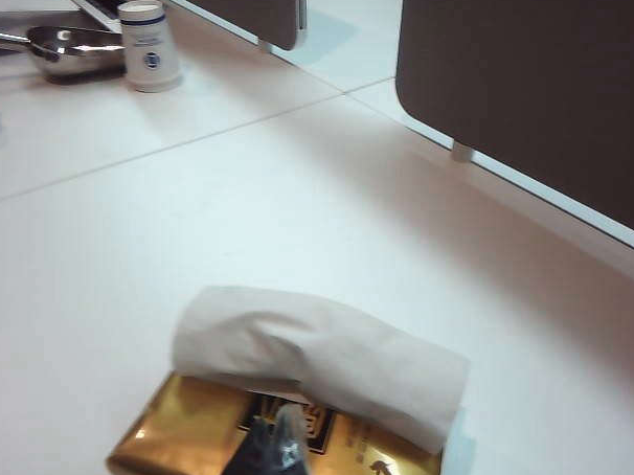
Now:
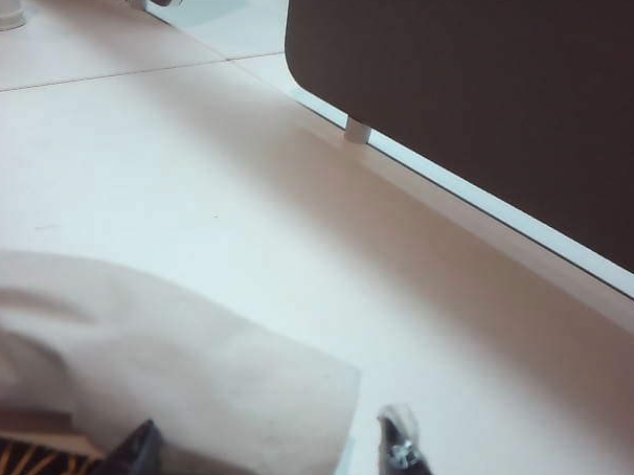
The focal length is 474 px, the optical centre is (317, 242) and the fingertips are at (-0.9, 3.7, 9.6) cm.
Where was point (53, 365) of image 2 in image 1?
[295, 354]
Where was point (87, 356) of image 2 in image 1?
[315, 349]
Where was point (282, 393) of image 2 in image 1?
[421, 372]
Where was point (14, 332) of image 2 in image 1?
[272, 335]
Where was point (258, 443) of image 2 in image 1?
[409, 398]
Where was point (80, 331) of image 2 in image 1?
[308, 335]
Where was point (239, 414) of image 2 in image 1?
[398, 382]
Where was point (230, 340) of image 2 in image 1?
[390, 341]
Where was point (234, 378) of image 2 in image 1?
[394, 362]
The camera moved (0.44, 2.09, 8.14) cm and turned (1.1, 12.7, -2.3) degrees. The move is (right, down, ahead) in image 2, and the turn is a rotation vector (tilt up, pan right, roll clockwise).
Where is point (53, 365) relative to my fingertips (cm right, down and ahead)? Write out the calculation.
Same point in image 1: (295, 354)
Lens distortion: small
Without the rotation = (295, 354) rotated by (-1.1, -12.7, 2.3) degrees = (182, 365)
Shift in x = 182 − 53 = 129 px
Pixels from centre = 182 − 317 = -135 px
Depth = (focal length × move right − pixels from centre × move ahead) / shift = (474 × 0.44 − (-135) × 8.14) / 129 = (208.56 − (-1098.9)) / 129 = 1307.46 / 129 = 10.1 cm
Right of the camera = (x − centre x) × depth / focal length = (53 − 317) × 10.1 / 474 = -5.6 cm
Down from the camera = (y − centre y) × depth / focal length = (365 − 242) × 10.1 / 474 = 2.6 cm
Offset = (right, down, depth) − fingertips = (-5.6, 2.6, 10.1) − (-0.9, 3.7, 9.6) = (-4.7, -1.1, 0.5) cm
Between the fingers? maybe
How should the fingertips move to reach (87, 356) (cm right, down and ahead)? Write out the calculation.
Same point in image 1: (315, 349)
Lens distortion: small
Without the rotation = (315, 349) rotated by (-1.1, -12.7, 2.3) degrees = (203, 359)
Shift in x = 203 − 87 = 116 px
Pixels from centre = 203 − 317 = -114 px
Depth = (focal length × move right − pixels from centre × move ahead) / shift = (474 × 0.44 − (-114) × 8.14) / 116 = (208.56 − (-927.96)) / 116 = 1136.52 / 116 = 9.8 cm
Right of the camera = (x − centre x) × depth / focal length = (87 − 317) × 9.8 / 474 = -4.8 cm
Down from the camera = (y − centre y) × depth / focal length = (356 − 242) × 9.8 / 474 = 2.4 cm
Offset = (right, down, depth) − fingertips = (-4.8, 2.4, 9.8) − (-0.9, 3.7, 9.6) = (-3.9, -1.3, 0.2) cm
Between the fingers? maybe
